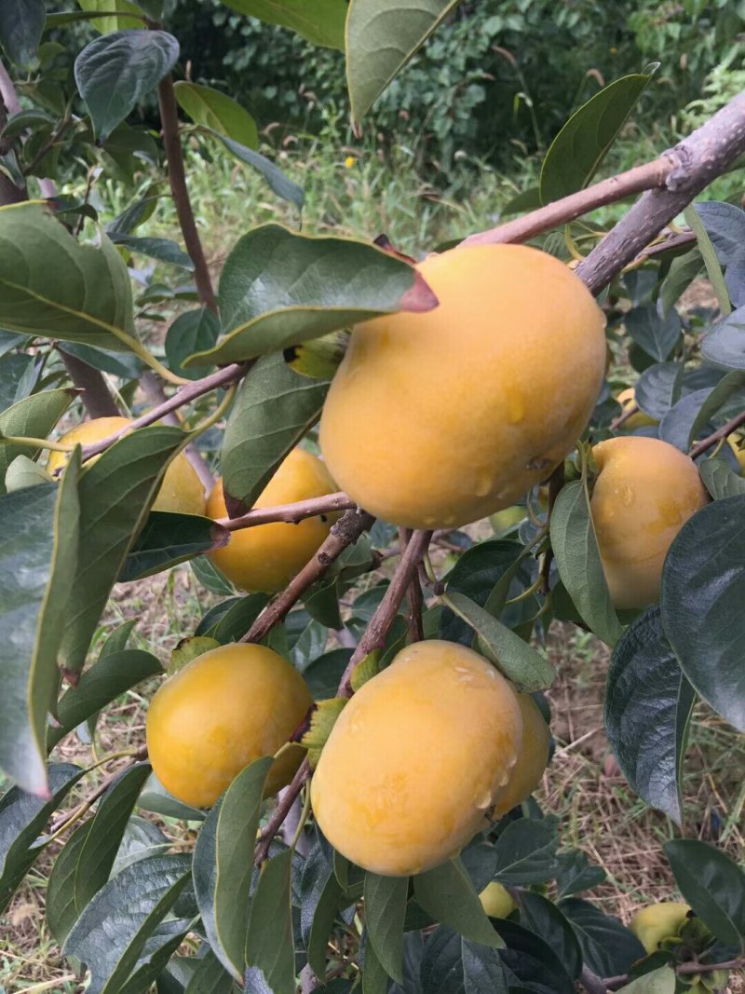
[request] Depth to pixel x=653, y=699, please.
[a] 68.2 centimetres [b] 48.1 centimetres
[reply] b
[request] Find the depth of the shaded leaf at x=121, y=74.
[a] 64.0 centimetres [b] 124.4 centimetres
[reply] a
[request] distance camera the dark green leaf at x=113, y=525
[a] 40.1 centimetres [b] 19.8 centimetres [c] 9.8 centimetres [d] 81.0 centimetres
[reply] a
